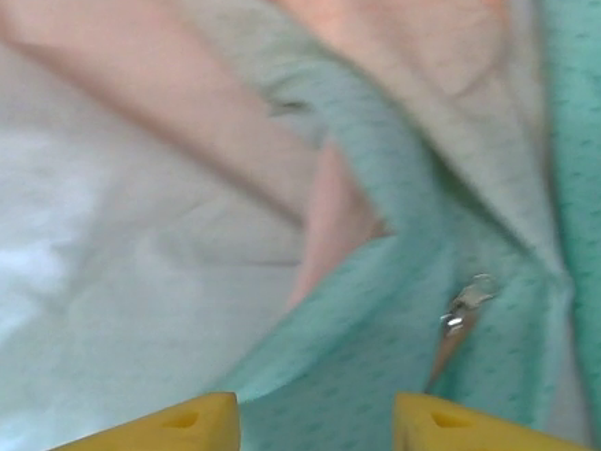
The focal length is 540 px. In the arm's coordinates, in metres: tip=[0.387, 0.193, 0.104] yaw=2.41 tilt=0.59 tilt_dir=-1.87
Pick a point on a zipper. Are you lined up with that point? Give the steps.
Zipper: pixel (459, 320)
Going straight down, the gripper lands at: (364, 365)
Error right in the picture: about 0.025 m
Error up in the picture: about 0.010 m
Picture right, in the arm's axes = (cos(yaw), sin(yaw)) = (cos(2.41), sin(2.41)) = (-0.744, 0.668)
Picture up, in the arm's axes = (-sin(yaw), cos(yaw)) = (-0.668, -0.744)
Move = error right * picture right + error up * picture up = 0.025 * (-0.744, 0.668) + 0.010 * (-0.668, -0.744) = (-0.025, 0.009) m
Target = tip + move = (0.387, 0.193) + (-0.025, 0.009) = (0.362, 0.202) m
Length of the move = sqrt((-0.025)^2 + 0.009^2) = 0.027 m
Lined up (within 0.02 m)? 0.027 >= 0.02, so no
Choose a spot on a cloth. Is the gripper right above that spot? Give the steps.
Cloth: pixel (91, 281)
Going straight down, the gripper lands at: (364, 365)
Error right in the picture: about -0.090 m
Error up in the picture: about 0.020 m
Picture right, in the arm's axes = (cos(yaw), sin(yaw)) = (cos(2.41), sin(2.41)) = (-0.744, 0.668)
Picture up, in the arm's axes = (-sin(yaw), cos(yaw)) = (-0.668, -0.744)
Move = error right * picture right + error up * picture up = -0.090 * (-0.744, 0.668) + 0.020 * (-0.668, -0.744) = (0.054, -0.075) m
Target = tip + move = (0.387, 0.193) + (0.054, -0.075) = (0.441, 0.118) m
Length of the move = sqrt(0.054^2 + (-0.075)^2) = 0.092 m
Lined up (within 0.02 m)? 0.092 >= 0.02, so no
